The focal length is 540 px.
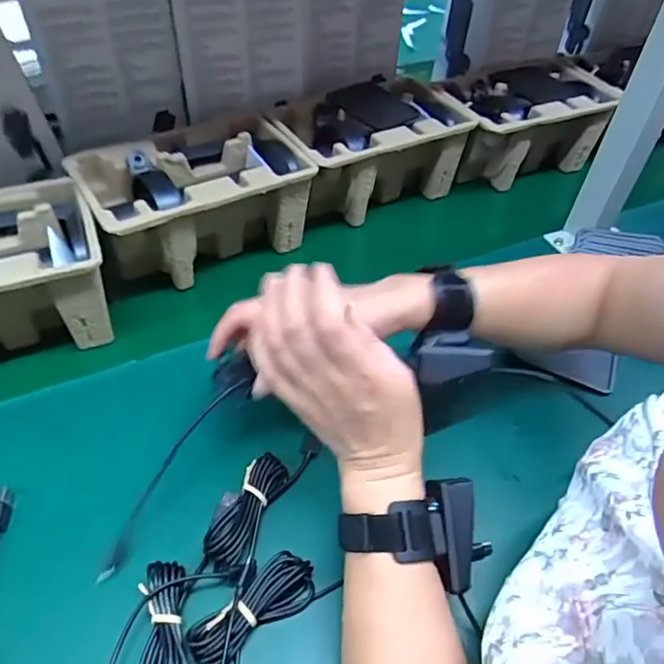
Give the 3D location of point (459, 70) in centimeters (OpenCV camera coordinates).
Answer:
(18.2, -37.2, 77.4)

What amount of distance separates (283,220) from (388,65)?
1.052ft

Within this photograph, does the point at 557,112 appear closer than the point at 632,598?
No

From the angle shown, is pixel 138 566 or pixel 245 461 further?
pixel 245 461

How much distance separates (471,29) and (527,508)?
0.63 metres

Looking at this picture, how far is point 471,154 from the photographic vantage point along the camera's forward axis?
27.67 inches

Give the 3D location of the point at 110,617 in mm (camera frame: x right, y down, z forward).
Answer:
(-150, 193, 368)

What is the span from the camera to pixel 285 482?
1.394ft

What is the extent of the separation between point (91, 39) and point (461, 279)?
47.2cm

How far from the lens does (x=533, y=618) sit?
263mm

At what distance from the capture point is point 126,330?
55.3 cm

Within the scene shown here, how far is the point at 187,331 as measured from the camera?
58.0 cm

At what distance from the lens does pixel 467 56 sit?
2.506ft

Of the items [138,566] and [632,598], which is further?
[138,566]

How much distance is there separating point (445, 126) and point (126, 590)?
1.863 feet

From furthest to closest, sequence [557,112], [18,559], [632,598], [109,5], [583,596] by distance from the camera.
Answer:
1. [557,112]
2. [109,5]
3. [18,559]
4. [583,596]
5. [632,598]

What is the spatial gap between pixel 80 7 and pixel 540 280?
530 mm

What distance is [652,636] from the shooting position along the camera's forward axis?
19.6 cm

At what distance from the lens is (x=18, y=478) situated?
0.42 m

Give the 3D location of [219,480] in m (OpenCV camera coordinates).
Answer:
(-0.090, 0.118, 0.433)

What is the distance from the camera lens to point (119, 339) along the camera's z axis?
1.793 feet

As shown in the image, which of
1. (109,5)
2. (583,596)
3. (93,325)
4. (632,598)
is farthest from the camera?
(109,5)

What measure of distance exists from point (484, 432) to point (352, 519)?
7.50 inches
